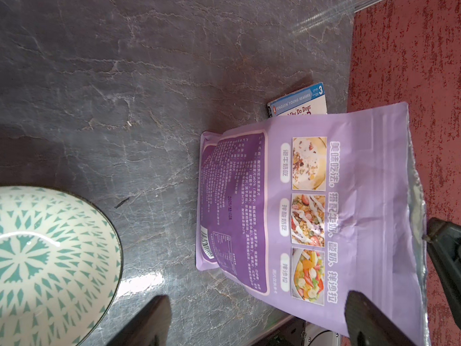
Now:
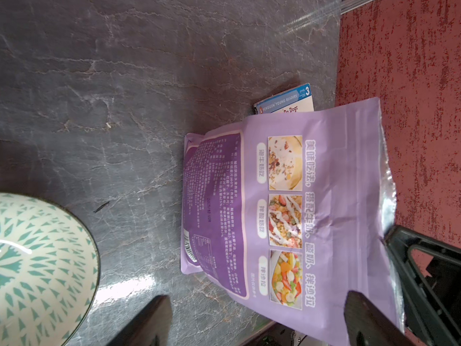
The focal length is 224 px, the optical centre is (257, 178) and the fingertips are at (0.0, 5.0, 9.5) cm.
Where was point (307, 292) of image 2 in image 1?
[330, 288]
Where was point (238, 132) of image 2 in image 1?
[262, 132]
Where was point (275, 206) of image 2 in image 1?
[297, 205]
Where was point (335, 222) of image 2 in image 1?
[360, 222]
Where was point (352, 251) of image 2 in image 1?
[377, 249]
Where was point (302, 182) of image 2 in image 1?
[326, 182]
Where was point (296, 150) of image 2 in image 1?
[320, 151]
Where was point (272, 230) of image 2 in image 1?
[294, 228]
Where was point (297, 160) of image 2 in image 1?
[321, 160]
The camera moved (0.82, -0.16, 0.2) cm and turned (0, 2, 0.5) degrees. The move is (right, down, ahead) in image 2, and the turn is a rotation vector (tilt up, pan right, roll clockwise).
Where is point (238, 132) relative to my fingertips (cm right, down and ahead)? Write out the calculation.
Same point in image 1: (262, 132)
Lens distortion: small, but non-square pixels can throw off triangulation
Estimated depth ≈ 18.5 cm
Right of the camera ≈ -1.6 cm
Down from the camera ≈ -3.5 cm
Offset = (right, down, depth) - fingertips = (-1.6, -3.5, 18.5) - (0.0, 5.0, 9.5) = (-1.6, -8.5, 9.0) cm
Between the fingers? no
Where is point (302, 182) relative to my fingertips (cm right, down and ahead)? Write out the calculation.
Same point in image 1: (326, 182)
Lens distortion: small, but non-square pixels can throw off triangulation
Estimated depth ≈ 16.0 cm
Right of the camera = (x - centre x) × depth / focal length = (302 - 257) × 16.0 / 224 = 3.2 cm
Down from the camera = (y - centre y) × depth / focal length = (182 - 178) × 16.0 / 224 = 0.3 cm
Offset = (right, down, depth) - fingertips = (3.2, 0.3, 16.0) - (0.0, 5.0, 9.5) = (3.2, -4.7, 6.5) cm
Between the fingers? no
